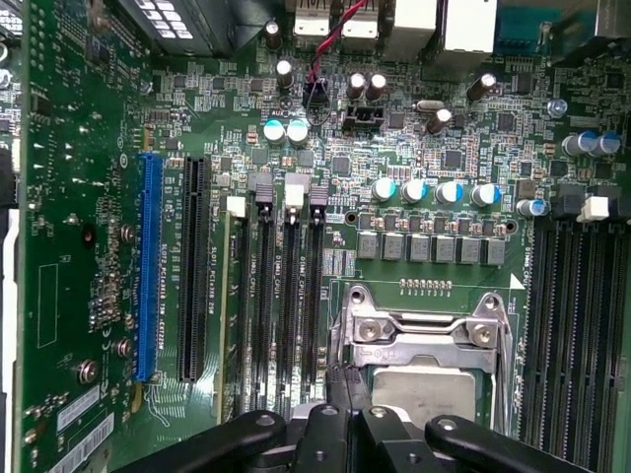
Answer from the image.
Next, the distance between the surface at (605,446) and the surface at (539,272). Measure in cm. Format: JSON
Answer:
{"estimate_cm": 8.0}
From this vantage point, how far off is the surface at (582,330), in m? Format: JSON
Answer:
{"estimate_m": 0.161}
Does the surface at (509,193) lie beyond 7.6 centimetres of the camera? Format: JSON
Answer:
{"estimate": true}
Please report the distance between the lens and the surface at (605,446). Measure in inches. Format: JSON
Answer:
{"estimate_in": 6.4}
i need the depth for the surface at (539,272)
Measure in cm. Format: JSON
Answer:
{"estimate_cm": 15.9}
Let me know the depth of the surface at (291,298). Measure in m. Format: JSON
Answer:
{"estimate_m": 0.160}
